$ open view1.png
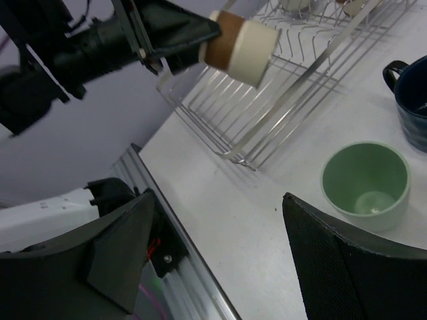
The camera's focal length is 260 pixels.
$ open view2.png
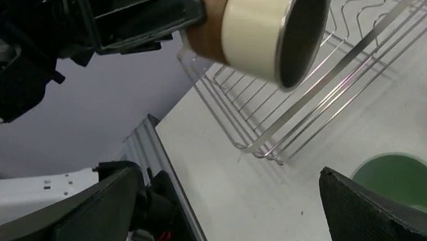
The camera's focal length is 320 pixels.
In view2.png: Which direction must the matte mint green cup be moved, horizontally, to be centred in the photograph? left
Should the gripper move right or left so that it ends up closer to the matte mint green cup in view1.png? right
